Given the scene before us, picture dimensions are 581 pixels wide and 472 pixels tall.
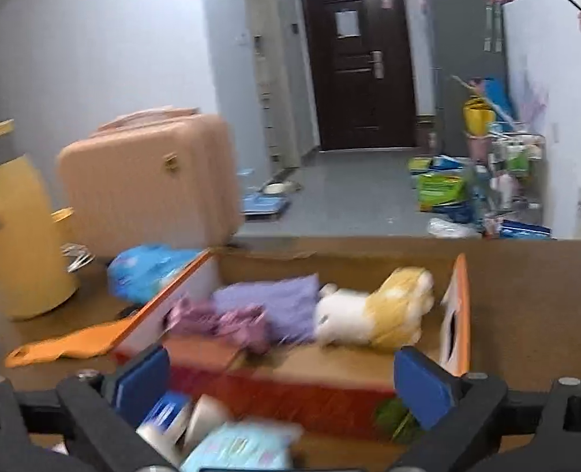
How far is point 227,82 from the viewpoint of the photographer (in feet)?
9.836

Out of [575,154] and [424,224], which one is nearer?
[575,154]

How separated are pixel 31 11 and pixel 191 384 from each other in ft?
13.367

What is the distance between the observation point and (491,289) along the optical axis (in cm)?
52.1

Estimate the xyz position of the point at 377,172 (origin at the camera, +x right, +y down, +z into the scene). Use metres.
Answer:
(0.808, -0.592, 3.935)

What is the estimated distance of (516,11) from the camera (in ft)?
6.667

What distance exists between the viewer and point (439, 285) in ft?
1.610

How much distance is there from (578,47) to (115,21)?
3025 millimetres

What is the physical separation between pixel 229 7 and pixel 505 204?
8.095 feet

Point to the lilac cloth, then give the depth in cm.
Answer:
(271, 297), 50.9 cm

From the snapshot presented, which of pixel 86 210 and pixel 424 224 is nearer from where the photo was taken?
pixel 86 210

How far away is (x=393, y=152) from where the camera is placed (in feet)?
15.076

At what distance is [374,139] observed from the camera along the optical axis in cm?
482.8

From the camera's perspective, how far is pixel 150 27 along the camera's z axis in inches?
108.53

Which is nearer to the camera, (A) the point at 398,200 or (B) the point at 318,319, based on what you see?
(B) the point at 318,319

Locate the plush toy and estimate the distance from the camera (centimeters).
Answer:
(375,306), 43.3 centimeters

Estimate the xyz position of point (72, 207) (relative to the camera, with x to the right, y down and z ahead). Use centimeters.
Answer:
(-40.5, -5.6, 72.5)

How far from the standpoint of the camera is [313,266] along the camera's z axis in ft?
1.764

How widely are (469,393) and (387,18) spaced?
16.214ft
